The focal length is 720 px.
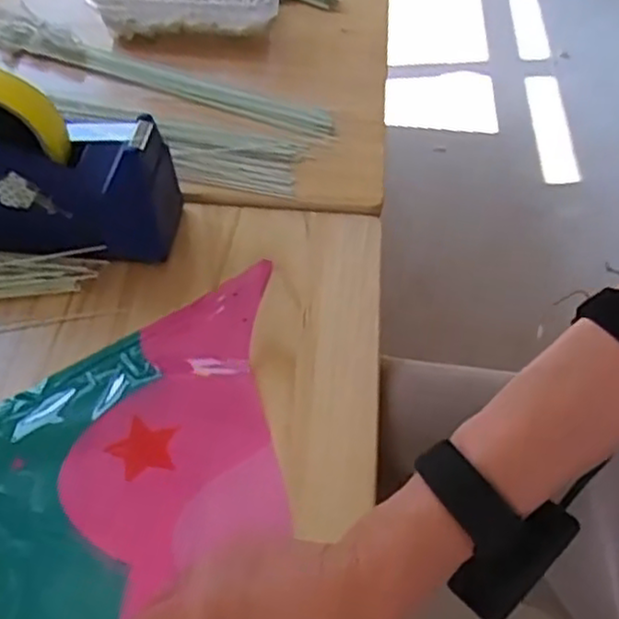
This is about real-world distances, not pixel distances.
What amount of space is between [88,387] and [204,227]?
170 millimetres

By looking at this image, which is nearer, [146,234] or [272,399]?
[272,399]

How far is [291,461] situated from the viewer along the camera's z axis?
469 mm

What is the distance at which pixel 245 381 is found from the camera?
49.7 cm

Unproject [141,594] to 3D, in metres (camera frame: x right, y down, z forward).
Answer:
(-0.095, 0.163, 0.414)

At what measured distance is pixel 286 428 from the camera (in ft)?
1.574

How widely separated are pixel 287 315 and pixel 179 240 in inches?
4.69

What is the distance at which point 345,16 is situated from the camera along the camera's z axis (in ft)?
2.606

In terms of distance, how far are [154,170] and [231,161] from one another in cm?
11.1

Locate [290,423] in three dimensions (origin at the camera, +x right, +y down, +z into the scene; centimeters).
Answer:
(-1.2, 7.6, 48.2)

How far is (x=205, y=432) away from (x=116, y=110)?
1.126ft

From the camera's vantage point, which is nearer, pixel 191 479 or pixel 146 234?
pixel 191 479

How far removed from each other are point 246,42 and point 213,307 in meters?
0.331

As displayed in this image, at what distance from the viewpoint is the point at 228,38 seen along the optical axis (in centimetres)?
73.9

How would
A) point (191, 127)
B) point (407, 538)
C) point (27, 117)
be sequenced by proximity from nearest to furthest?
point (407, 538) → point (27, 117) → point (191, 127)

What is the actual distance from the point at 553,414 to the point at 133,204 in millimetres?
342

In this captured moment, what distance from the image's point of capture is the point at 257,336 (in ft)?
1.698

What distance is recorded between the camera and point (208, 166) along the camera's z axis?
63.1 cm

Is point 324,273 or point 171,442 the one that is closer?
point 171,442

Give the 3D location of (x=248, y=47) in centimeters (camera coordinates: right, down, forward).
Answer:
(-5.9, -26.1, 74.8)

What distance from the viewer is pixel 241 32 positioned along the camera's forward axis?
29.12 inches

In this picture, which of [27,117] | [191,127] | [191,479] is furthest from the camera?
[191,127]

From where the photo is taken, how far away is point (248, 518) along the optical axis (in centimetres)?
44.7
